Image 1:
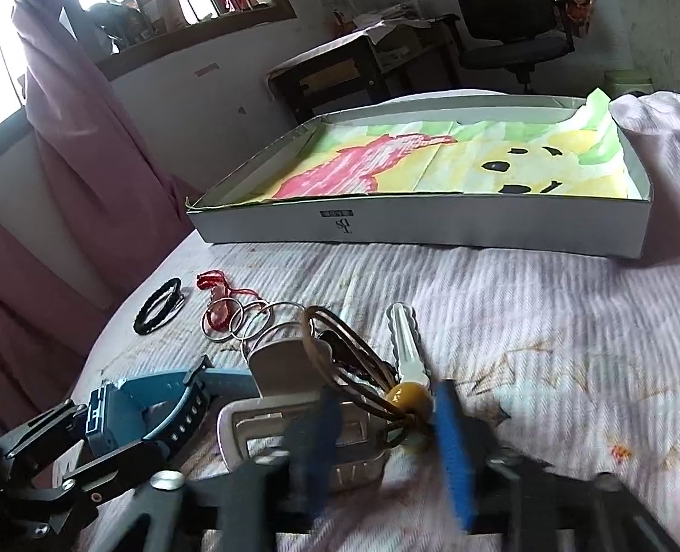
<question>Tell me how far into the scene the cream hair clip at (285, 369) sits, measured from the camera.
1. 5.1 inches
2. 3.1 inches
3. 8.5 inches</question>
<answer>1.</answer>
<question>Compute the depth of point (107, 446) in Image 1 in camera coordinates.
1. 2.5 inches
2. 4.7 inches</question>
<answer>2.</answer>
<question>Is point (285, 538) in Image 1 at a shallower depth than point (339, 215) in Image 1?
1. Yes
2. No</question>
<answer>1.</answer>
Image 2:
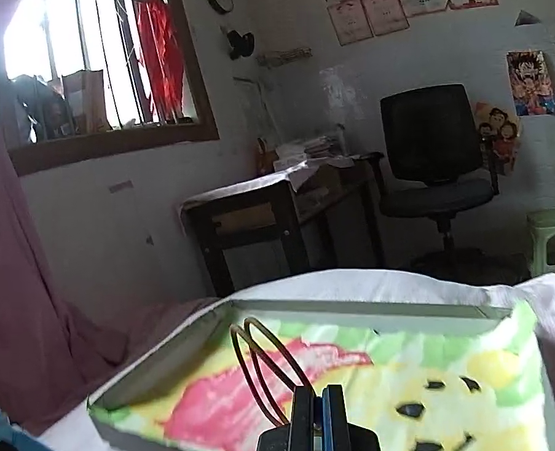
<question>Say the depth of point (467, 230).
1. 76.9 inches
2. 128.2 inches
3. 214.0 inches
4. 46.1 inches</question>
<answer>1.</answer>
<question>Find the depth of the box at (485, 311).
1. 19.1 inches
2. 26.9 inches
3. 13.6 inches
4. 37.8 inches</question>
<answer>3.</answer>
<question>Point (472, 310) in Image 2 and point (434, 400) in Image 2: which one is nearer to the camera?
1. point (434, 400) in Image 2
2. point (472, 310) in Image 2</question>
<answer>1.</answer>
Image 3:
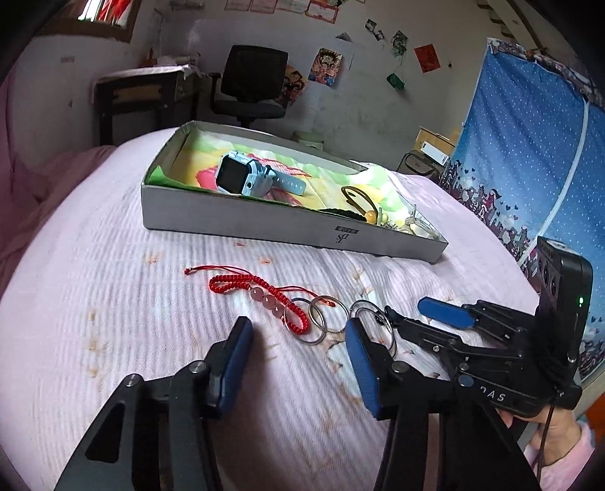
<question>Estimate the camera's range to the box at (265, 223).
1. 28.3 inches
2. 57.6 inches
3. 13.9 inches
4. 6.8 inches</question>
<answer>4.</answer>
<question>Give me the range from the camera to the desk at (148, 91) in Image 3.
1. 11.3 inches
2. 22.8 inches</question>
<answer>2.</answer>
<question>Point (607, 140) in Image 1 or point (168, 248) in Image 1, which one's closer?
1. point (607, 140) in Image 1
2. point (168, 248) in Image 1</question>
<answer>1.</answer>
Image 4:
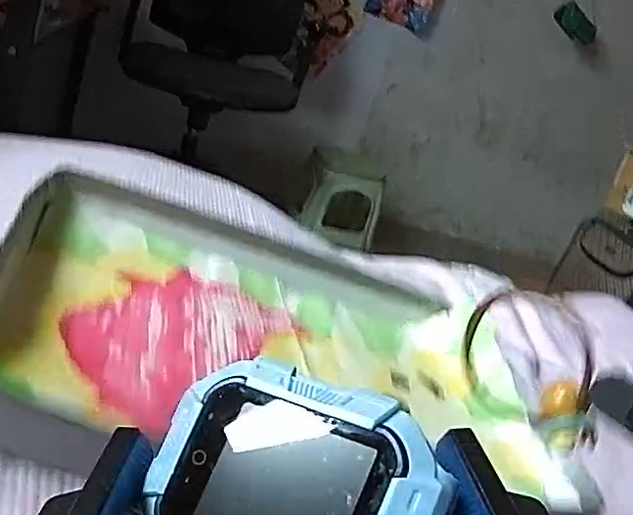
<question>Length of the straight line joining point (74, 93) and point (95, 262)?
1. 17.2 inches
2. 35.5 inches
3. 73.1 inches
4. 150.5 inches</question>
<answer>3.</answer>
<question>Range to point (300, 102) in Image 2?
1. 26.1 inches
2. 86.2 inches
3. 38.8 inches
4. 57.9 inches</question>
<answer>2.</answer>
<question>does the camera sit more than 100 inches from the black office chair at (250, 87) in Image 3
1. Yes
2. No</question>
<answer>2.</answer>
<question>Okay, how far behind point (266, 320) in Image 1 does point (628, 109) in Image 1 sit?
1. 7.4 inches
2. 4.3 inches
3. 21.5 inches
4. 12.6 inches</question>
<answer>2.</answer>
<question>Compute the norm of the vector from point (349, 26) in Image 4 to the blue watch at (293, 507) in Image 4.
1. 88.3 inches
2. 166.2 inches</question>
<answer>1.</answer>
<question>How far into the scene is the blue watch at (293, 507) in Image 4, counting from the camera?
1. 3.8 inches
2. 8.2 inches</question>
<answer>1.</answer>
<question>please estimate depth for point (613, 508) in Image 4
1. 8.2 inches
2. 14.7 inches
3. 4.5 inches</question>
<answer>2.</answer>
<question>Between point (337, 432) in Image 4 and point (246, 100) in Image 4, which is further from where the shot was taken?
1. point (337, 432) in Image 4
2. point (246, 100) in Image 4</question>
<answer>2.</answer>
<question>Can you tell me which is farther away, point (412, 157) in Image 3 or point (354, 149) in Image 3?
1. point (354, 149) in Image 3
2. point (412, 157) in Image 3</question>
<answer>1.</answer>
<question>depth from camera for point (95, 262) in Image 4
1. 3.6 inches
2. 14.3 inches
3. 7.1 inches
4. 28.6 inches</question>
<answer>2.</answer>
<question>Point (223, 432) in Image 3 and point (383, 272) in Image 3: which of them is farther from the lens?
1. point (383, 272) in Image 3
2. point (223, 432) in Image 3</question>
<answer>1.</answer>
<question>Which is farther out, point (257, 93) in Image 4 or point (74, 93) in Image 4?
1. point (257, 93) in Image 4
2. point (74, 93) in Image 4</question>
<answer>2.</answer>
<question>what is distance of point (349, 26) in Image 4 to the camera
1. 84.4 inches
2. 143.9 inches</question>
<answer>1.</answer>
